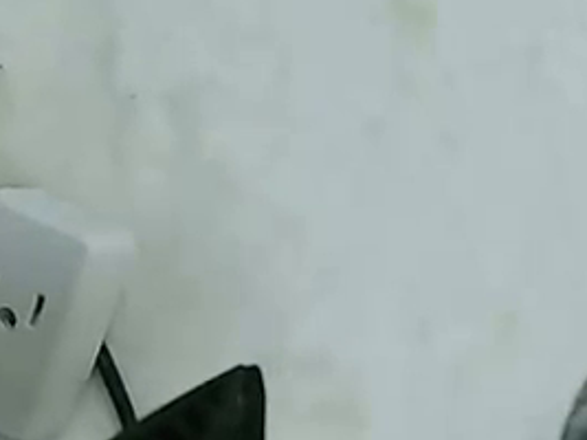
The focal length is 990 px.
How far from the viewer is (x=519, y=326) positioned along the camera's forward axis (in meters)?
0.21

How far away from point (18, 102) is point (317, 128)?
6.7 centimetres

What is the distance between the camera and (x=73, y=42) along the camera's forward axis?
0.745 ft

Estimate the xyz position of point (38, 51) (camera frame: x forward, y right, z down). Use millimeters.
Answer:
(227, -57, -37)

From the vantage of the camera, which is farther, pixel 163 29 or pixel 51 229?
pixel 163 29

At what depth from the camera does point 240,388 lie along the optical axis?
13.0 centimetres

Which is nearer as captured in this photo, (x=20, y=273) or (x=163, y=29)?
(x=20, y=273)

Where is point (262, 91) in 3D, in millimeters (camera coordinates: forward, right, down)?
(222, -7, -28)

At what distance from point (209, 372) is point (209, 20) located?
7.8 cm

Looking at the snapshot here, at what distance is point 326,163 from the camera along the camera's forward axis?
21.9 centimetres

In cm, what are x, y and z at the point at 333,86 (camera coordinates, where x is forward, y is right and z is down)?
(22.1, 0.9, -2.9)

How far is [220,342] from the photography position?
216 millimetres

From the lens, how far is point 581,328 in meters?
0.21

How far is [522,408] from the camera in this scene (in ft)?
0.69

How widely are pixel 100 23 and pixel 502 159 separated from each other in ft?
0.31

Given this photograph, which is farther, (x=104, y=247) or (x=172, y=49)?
(x=172, y=49)

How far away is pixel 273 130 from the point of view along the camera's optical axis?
0.22 meters

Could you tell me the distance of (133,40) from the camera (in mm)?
226

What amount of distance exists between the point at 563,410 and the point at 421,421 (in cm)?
3.1

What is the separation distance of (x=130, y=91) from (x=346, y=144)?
0.163 feet
